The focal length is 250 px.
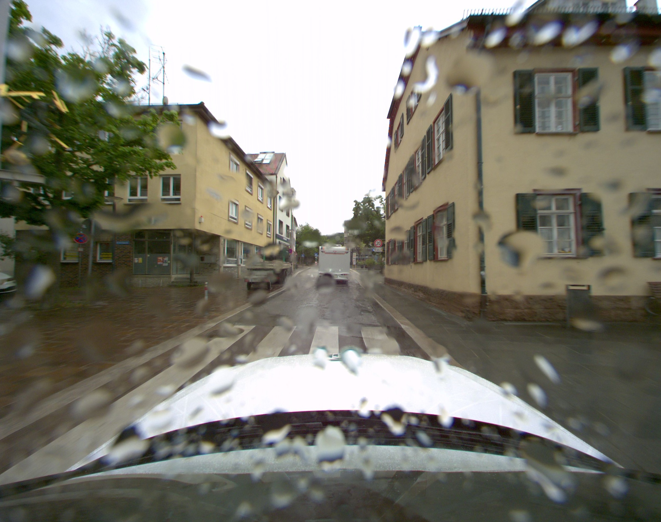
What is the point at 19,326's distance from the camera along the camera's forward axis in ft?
17.4

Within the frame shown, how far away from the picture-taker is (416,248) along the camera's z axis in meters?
10.4

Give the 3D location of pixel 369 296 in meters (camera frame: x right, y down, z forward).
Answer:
(1.79, 1.58, 11.19)

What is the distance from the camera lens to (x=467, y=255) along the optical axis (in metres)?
6.12

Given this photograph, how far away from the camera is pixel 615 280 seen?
19.1 ft

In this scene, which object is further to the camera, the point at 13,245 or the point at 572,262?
the point at 572,262

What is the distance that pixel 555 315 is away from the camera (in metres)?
5.79

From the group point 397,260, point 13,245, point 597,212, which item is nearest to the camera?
point 13,245

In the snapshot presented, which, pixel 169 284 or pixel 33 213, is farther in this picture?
pixel 169 284

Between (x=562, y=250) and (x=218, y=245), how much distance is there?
715 inches

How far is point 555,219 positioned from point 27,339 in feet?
38.9

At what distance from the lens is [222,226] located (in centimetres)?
1801

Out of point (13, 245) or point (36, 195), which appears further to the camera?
point (36, 195)

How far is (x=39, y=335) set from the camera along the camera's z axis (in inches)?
197

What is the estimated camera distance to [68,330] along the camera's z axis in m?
5.39

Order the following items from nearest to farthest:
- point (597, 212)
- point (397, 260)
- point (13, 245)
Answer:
point (13, 245), point (597, 212), point (397, 260)

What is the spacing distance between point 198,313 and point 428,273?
7.51 metres

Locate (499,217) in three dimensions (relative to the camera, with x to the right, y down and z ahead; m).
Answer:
(4.20, -1.07, 6.06)

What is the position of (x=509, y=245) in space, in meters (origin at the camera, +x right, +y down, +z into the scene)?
(4.42, -0.37, 6.01)

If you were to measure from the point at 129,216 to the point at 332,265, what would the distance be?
41.4 feet

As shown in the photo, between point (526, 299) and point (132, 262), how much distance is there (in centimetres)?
1906

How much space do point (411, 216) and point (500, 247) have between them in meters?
5.28

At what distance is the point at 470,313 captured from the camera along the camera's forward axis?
5.90m
